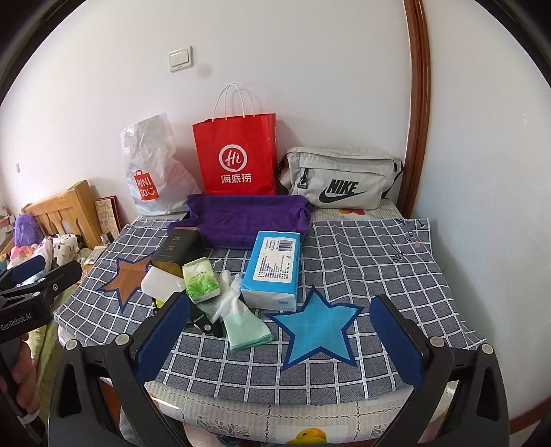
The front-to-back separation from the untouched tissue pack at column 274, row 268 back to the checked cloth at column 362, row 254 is 10 centimeters.
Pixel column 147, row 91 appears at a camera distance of 53 centimeters.
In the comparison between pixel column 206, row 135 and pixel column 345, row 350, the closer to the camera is pixel column 345, row 350.
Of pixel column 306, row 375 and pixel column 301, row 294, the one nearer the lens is pixel column 306, row 375.
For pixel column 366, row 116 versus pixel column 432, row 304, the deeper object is pixel column 366, row 116.
